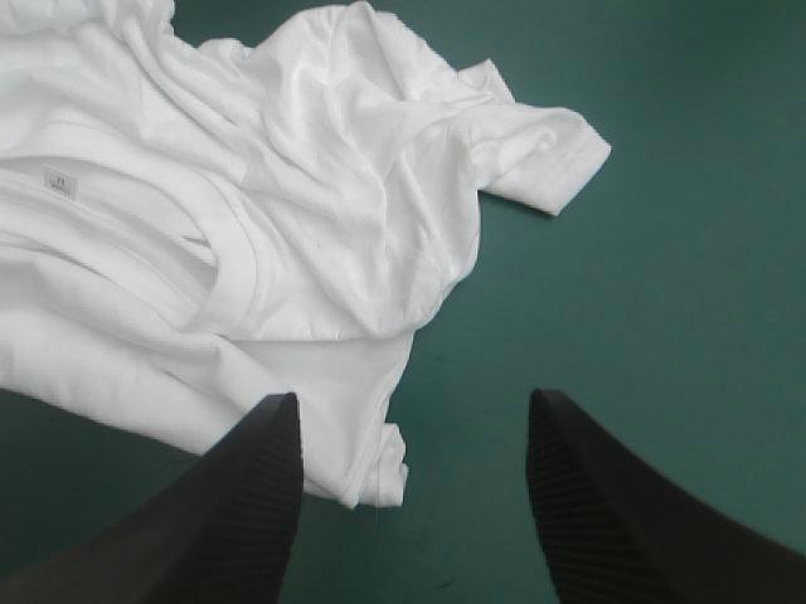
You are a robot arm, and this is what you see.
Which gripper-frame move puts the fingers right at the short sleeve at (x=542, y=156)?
Should be 7.3 centimeters right, 1.4 centimeters up and 23.0 centimeters forward.

